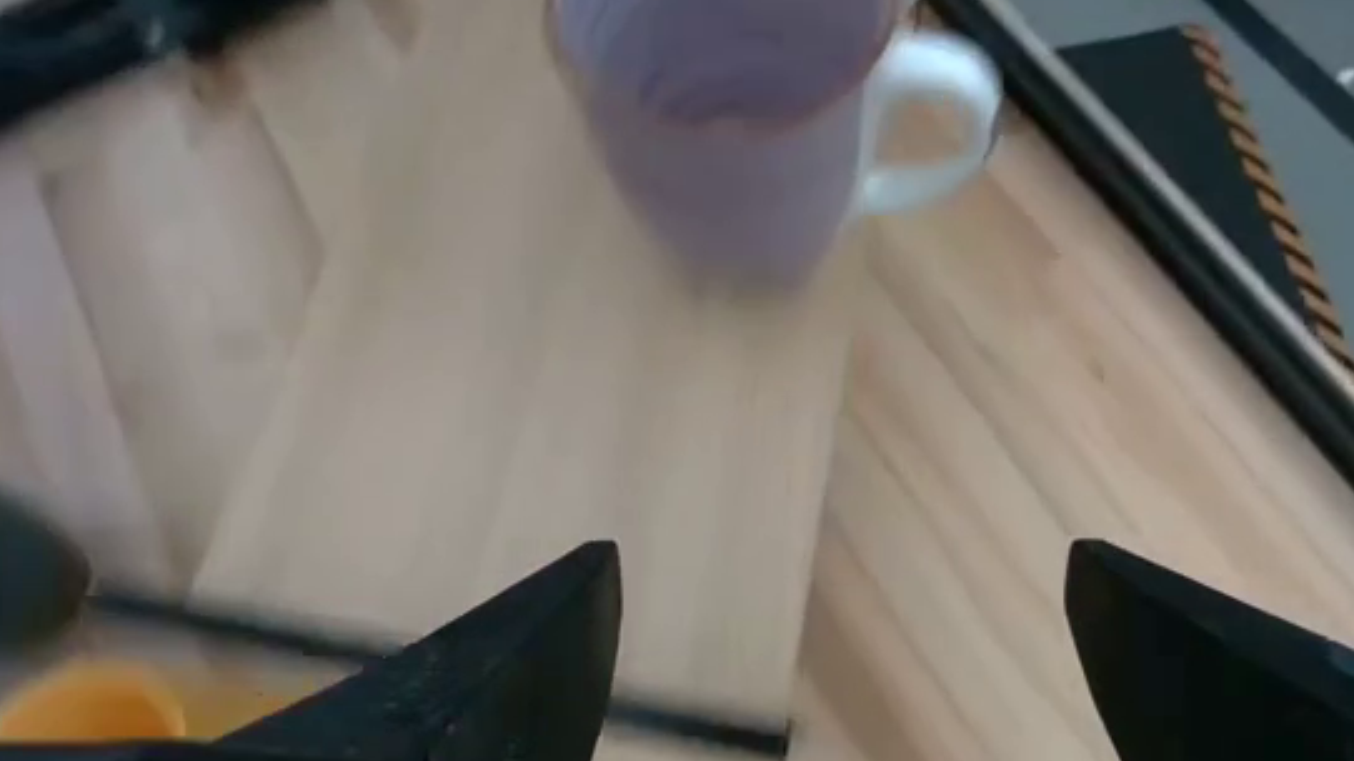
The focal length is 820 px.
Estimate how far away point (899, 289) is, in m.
0.45
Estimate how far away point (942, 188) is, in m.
0.24
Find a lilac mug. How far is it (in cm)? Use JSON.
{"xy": [742, 73], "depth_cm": 24.8}
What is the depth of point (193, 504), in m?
0.43
